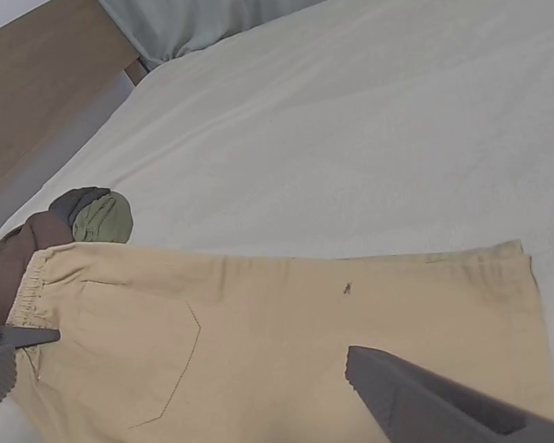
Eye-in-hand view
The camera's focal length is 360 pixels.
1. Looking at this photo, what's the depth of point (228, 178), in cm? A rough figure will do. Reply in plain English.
In camera coordinates, point (228, 178) has a depth of 52 centimetres.
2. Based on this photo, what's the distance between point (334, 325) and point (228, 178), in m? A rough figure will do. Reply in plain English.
The segment joining point (334, 325) and point (228, 178) has a length of 0.31 metres.
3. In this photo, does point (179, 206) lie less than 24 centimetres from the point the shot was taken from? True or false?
False
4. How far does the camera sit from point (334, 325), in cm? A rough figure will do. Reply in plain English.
In this image, the depth of point (334, 325) is roughly 27 centimetres.
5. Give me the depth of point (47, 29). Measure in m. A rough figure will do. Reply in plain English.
The distance between the lens and point (47, 29) is 0.96 metres.
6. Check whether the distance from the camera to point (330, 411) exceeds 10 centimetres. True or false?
True
